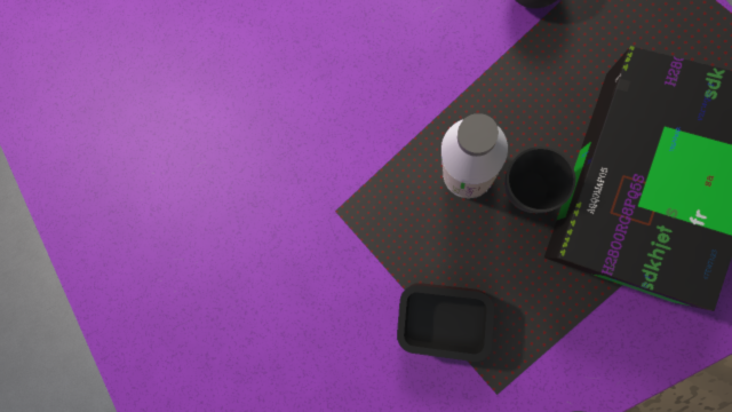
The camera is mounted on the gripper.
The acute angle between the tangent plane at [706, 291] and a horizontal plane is 0°.
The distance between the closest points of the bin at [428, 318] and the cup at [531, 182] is 9 centimeters.
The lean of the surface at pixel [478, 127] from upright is 90°.
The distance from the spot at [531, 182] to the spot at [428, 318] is 18 centimeters.
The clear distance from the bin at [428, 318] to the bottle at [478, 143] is 10 centimeters.
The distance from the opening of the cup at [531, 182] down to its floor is 7 centimeters.
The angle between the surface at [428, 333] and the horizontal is 0°.
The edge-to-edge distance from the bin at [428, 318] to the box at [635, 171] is 7 centimeters.
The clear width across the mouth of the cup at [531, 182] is 6 centimeters.
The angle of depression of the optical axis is 78°.
